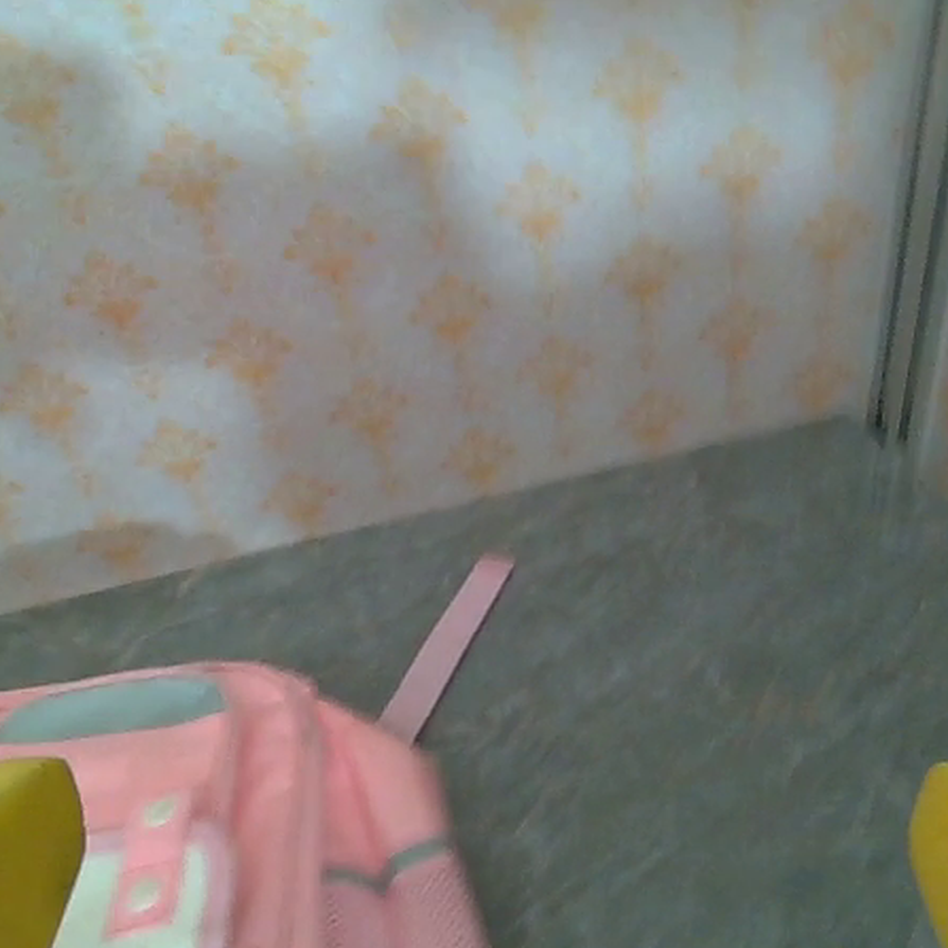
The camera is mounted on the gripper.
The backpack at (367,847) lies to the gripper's left.
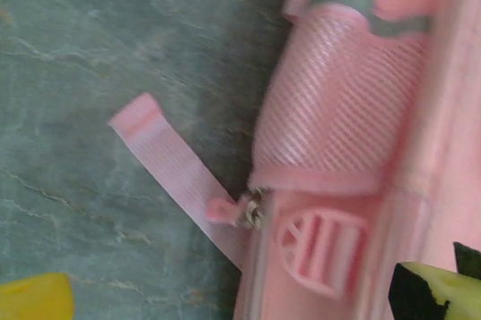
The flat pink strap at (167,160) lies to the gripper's left.
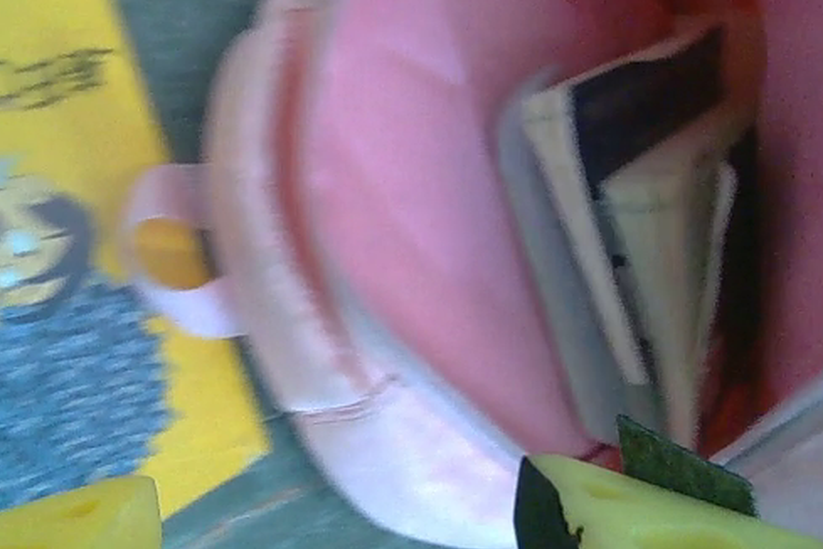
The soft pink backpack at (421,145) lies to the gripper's right.
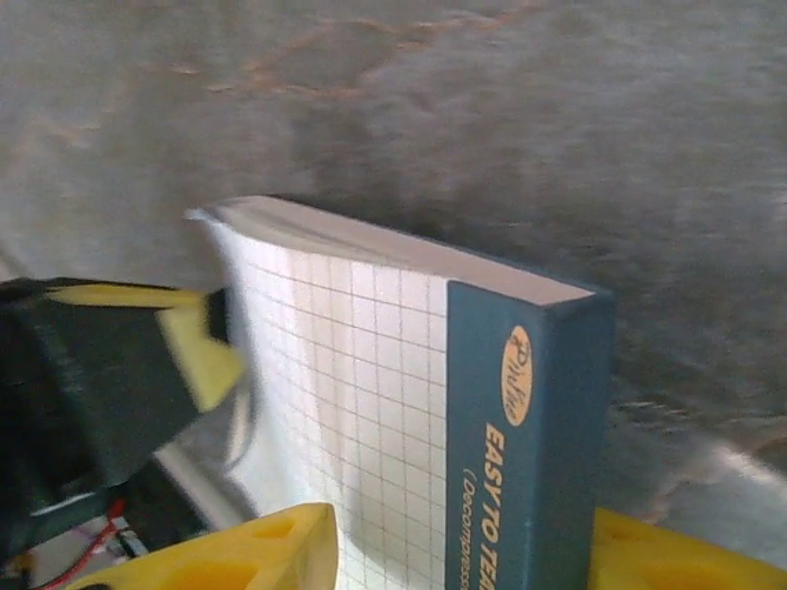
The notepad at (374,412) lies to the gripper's left.
